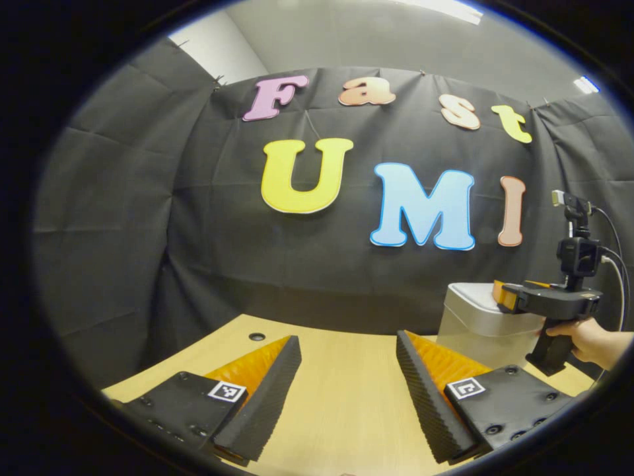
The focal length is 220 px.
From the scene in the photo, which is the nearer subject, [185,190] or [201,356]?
[201,356]

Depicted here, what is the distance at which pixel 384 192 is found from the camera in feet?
2.317

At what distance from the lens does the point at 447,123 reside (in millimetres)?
677

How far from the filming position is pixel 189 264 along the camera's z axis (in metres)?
0.820

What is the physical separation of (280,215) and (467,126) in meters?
0.967

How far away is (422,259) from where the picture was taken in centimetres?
68.9

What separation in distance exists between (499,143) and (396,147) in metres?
0.555

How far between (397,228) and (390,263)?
0.479 ft

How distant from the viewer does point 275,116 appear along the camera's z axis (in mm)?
780

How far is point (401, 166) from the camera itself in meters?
0.697

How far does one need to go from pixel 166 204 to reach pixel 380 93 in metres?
1.123

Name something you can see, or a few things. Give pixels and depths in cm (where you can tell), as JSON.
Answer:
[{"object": "bare wooden desktop", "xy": [346, 402], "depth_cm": 33.5}, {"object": "bin", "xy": [478, 327]}]

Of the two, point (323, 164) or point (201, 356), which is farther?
point (323, 164)

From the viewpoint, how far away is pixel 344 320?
2.459 ft

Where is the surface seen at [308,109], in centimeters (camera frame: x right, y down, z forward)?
(-6.0, -62.3, 75.1)

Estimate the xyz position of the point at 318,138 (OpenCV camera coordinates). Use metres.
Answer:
(-0.006, -0.439, 0.741)

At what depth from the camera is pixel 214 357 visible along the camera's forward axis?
1.544 feet
